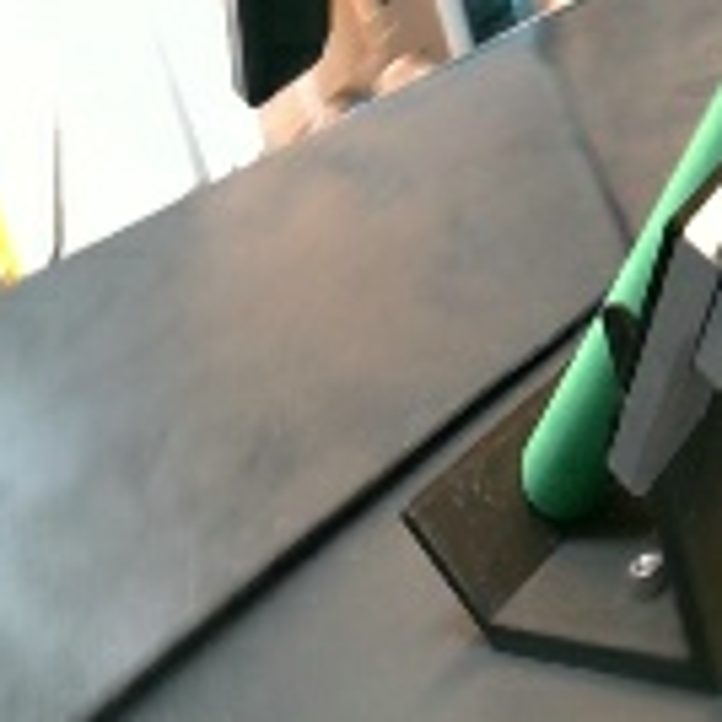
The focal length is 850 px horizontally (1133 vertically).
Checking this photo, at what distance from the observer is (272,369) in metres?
0.45

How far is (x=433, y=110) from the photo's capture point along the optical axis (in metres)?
0.61

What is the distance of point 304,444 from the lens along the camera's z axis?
423 millimetres

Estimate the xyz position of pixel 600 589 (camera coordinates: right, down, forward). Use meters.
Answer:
(0.070, 0.051, 0.244)

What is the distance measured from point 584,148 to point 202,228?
28.8 cm

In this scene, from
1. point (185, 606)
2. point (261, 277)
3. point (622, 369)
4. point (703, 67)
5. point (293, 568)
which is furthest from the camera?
point (703, 67)

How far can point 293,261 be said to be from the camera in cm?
50.0

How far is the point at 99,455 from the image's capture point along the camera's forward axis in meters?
0.40

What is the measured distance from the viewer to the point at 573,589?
0.822 ft

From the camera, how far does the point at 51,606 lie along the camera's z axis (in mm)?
358

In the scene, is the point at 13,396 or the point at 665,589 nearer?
the point at 665,589

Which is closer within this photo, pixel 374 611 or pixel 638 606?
pixel 638 606

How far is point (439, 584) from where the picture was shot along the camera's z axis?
31.2 centimetres

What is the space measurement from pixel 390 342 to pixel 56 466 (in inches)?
7.15

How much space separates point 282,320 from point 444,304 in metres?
0.10

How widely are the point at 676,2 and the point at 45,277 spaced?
435mm

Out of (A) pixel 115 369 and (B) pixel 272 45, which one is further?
(A) pixel 115 369

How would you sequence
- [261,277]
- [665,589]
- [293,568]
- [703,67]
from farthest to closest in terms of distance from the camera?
1. [703,67]
2. [261,277]
3. [293,568]
4. [665,589]

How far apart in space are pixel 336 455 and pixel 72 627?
0.14m

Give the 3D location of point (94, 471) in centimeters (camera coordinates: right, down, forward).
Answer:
(-12.5, 3.9, 39.9)

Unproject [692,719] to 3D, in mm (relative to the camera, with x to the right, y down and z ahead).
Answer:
(78, 63, 194)

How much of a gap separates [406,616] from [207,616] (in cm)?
10.3

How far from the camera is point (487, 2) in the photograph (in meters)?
3.03
